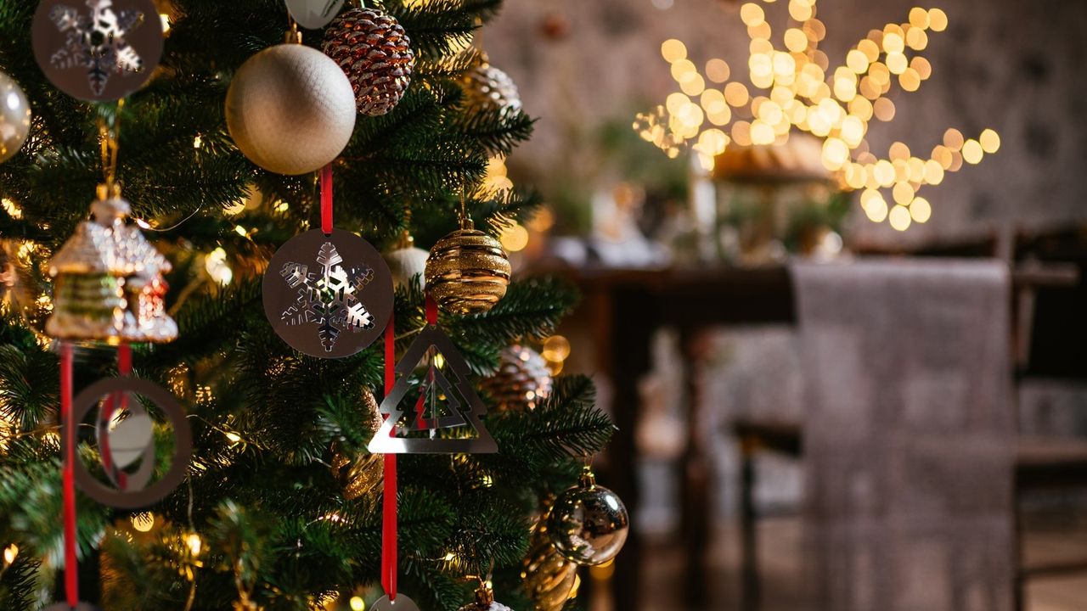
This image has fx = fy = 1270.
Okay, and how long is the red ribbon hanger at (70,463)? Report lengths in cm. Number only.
14.4
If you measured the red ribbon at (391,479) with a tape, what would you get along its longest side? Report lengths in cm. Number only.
18.4
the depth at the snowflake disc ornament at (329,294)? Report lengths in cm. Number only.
82.0
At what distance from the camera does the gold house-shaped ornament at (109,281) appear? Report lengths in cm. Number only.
71.1
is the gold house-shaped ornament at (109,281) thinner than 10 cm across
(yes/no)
yes
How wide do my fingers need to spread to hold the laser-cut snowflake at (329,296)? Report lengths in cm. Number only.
5.6
